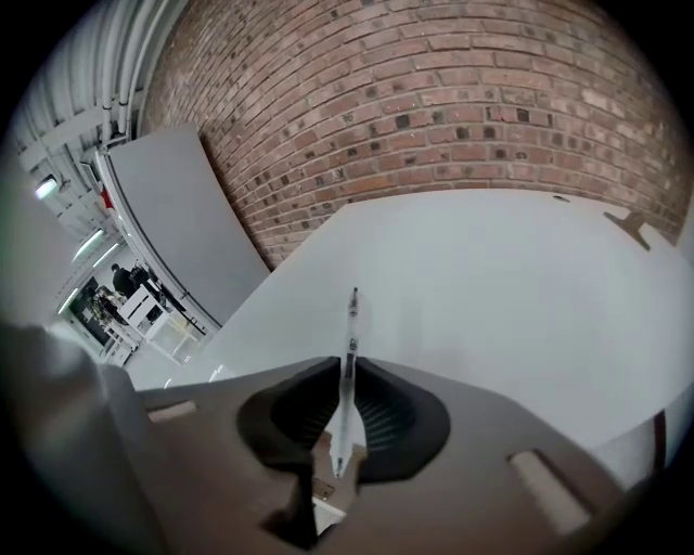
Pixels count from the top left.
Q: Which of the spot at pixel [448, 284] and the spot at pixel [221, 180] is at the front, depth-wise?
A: The spot at pixel [448, 284].
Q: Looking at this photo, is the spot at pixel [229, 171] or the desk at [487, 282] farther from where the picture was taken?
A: The spot at pixel [229, 171].
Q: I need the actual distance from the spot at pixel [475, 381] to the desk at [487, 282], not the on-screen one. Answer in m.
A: 0.134 meters.
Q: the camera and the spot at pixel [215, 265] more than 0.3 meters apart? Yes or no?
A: Yes.
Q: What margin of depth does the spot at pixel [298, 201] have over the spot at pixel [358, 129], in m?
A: 0.290 meters.
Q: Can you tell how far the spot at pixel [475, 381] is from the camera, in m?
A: 0.113 meters.
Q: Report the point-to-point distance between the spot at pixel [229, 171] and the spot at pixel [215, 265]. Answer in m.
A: 0.564 meters.
